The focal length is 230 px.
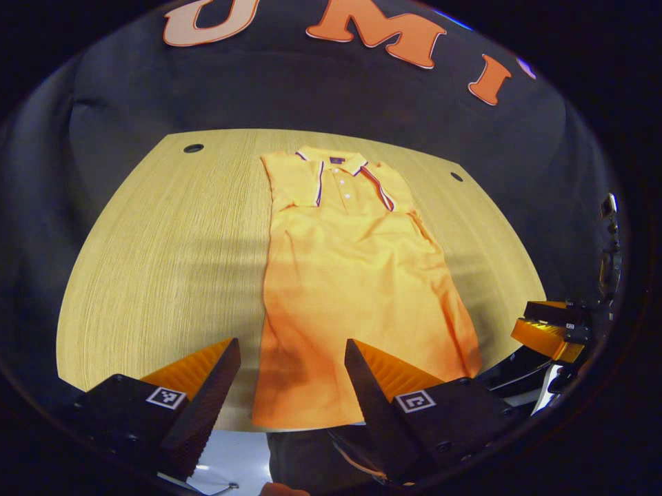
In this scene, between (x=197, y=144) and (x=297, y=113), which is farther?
(x=297, y=113)

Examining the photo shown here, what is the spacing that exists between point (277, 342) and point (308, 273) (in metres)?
0.108

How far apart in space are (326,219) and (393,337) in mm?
230

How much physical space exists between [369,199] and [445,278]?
0.750ft

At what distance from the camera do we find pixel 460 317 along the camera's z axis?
0.957 feet

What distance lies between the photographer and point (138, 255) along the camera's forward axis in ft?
0.766

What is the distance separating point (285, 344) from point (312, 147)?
56.1cm

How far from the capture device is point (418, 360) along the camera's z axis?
0.799ft

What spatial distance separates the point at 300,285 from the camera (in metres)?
0.271

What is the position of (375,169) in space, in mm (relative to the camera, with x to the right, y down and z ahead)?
(119, -224, 524)

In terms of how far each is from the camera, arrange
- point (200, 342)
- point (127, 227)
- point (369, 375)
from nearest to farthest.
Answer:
point (369, 375)
point (200, 342)
point (127, 227)

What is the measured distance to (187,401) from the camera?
53 mm

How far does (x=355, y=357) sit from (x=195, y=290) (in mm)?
214

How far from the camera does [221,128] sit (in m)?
0.553

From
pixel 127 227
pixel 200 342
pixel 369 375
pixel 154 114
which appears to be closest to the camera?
pixel 369 375

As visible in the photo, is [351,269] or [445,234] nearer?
[351,269]

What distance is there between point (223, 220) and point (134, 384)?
1.005 feet

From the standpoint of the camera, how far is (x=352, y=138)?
675mm

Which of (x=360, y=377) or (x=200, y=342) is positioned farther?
(x=200, y=342)

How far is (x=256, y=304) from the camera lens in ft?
0.808

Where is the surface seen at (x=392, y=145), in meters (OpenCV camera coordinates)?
(0.246, -0.436, 0.730)

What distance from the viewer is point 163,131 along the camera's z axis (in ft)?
1.549

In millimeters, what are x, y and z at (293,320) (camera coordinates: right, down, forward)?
(-42, 96, 241)
